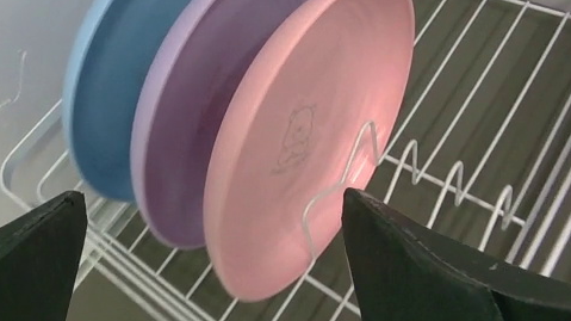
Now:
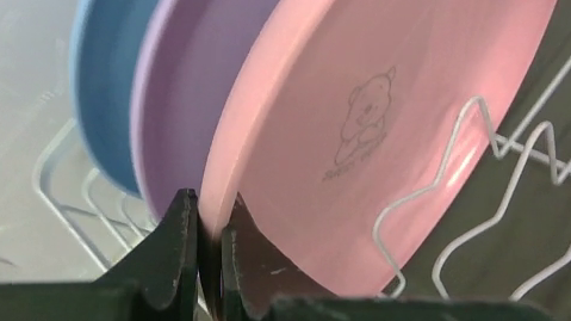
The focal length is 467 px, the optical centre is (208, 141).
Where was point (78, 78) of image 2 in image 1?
[73, 89]
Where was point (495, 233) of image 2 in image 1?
hidden
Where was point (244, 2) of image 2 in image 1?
[216, 39]
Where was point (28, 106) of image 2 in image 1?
out of view
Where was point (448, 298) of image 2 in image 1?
on the gripper
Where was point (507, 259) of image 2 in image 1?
hidden
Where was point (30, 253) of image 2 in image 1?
out of view
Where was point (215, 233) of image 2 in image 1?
on the gripper
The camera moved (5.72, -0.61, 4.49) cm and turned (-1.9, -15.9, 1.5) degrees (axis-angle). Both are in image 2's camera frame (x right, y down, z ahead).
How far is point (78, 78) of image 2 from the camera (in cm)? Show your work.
In image 1: (73, 89)
Lens distortion: small
With the camera's turn undone = (73, 89) rotated by (1.9, 15.9, -1.5) degrees = (204, 77)
Parallax in x = 204 - 78 = 126 px
Pixels from centre = 204 - 208 = -4 px
Depth = (focal length * move right - pixels from centre * move ahead) / parallax = (467 * 5.72 - (-4) * 4.49) / 126 = (2671.24 - (-17.96)) / 126 = 2689.2 / 126 = 21.3 cm
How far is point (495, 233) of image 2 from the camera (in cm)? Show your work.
In image 1: hidden, so can't triangulate
Estimated depth: about 24.7 cm
